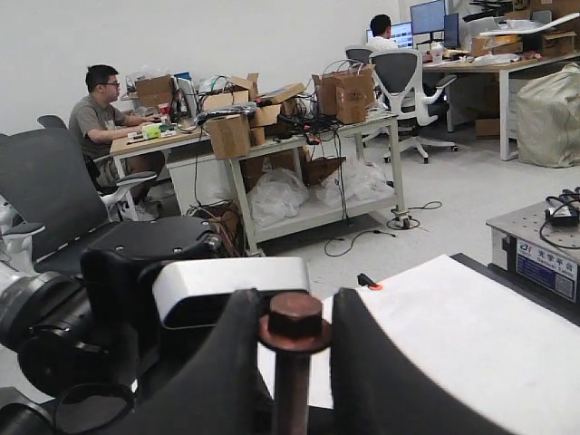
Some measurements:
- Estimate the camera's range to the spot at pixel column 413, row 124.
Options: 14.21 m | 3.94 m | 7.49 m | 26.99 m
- 3.94 m
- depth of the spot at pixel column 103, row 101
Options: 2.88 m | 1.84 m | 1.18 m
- 2.88 m
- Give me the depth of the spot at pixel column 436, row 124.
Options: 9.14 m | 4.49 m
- 4.49 m
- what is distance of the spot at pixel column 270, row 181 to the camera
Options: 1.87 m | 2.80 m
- 2.80 m
